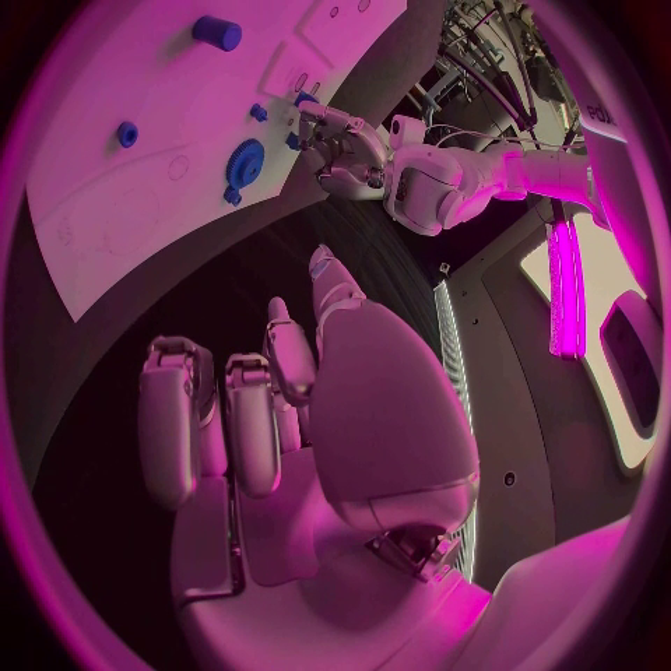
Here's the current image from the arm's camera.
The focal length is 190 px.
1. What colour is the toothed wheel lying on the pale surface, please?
The toothed wheel is blue.
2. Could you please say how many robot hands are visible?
Two robot hands.
3. Is it the case that the spot at (466, 248) is closer to the camera than the spot at (178, 186)?
No
4. Which has the larger depth value, the spot at (439, 304) or the spot at (245, 161)?
The spot at (439, 304)
5. How far is the spot at (245, 161) to the spot at (492, 393)? Roughly is fine.
Approximately 1.9 m
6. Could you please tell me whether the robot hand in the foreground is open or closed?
The hand looks partly open, with its fingers curled and nothing held in its grasp.
